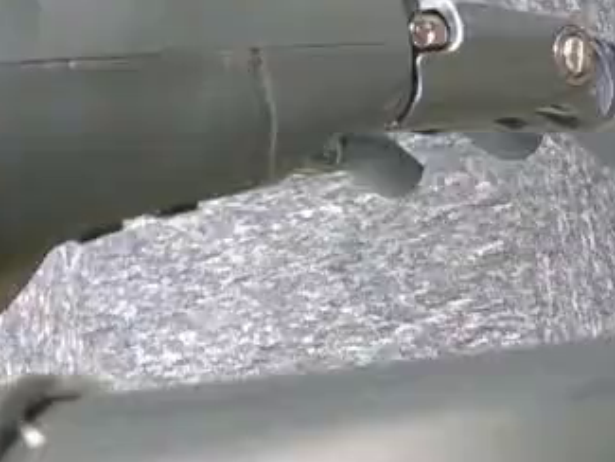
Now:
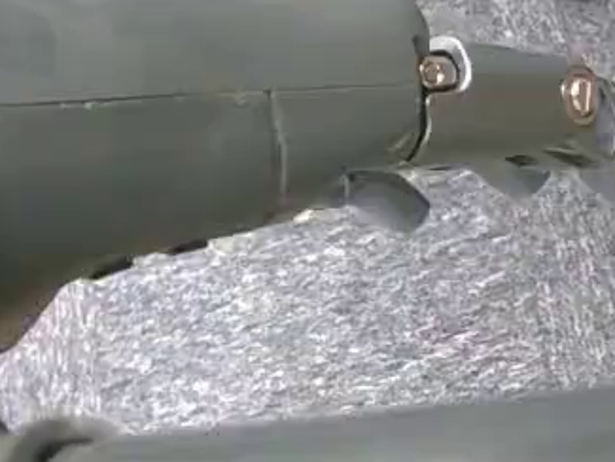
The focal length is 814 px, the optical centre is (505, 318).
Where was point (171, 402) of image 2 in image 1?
[155, 351]
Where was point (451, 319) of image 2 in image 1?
[447, 284]
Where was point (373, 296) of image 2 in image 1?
[368, 256]
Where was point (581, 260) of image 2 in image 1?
[583, 234]
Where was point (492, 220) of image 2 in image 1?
[494, 187]
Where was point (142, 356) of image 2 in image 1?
[128, 304]
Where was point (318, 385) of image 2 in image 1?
[308, 343]
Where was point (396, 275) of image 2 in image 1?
[393, 237]
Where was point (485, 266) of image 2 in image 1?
[484, 233]
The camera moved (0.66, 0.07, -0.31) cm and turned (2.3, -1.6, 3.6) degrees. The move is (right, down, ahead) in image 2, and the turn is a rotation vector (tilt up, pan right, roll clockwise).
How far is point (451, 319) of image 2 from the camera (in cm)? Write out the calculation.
Same point in image 1: (447, 284)
Lens distortion: small
Corrected for the turn = (447, 284) rotated by (-2.3, 1.6, -3.6) degrees = (469, 320)
Disparity in x = 469 − 451 = 18 px
Pixels from centre = 469 − 505 = -36 px
Depth = (focal length × move right − pixels from centre × move ahead) / disparity = (814 × 0.66 − (-36) × (-0.31)) / 18 = (537.24 − 11.16) / 18 = 526.08 / 18 = 29.2 cm
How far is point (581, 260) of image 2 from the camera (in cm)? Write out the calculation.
Same point in image 1: (583, 234)
Lens distortion: small
Corrected for the turn = (583, 234) rotated by (-2.3, 1.6, -3.6) degrees = (601, 261)
Disparity in x = 601 − 581 = 20 px
Pixels from centre = 601 − 505 = 96 px
Depth = (focal length × move right − pixels from centre × move ahead) / disparity = (814 × 0.66 − 96 × (-0.31)) / 20 = (537.24 − (-29.76)) / 20 = 567 / 20 = 28.4 cm
